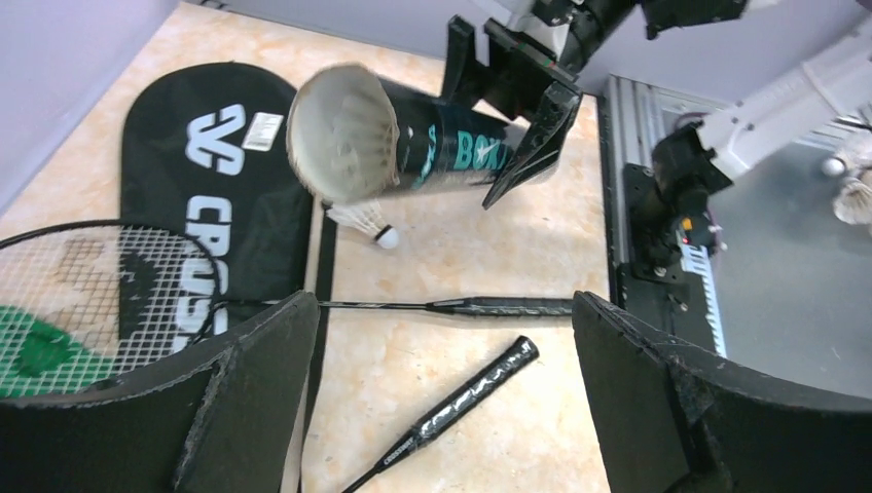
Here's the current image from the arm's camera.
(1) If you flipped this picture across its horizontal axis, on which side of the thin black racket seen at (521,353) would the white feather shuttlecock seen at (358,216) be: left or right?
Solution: left
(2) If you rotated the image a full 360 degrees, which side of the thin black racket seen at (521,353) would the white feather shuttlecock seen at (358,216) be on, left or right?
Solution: left
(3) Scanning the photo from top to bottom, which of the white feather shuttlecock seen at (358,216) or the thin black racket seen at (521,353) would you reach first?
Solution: the white feather shuttlecock
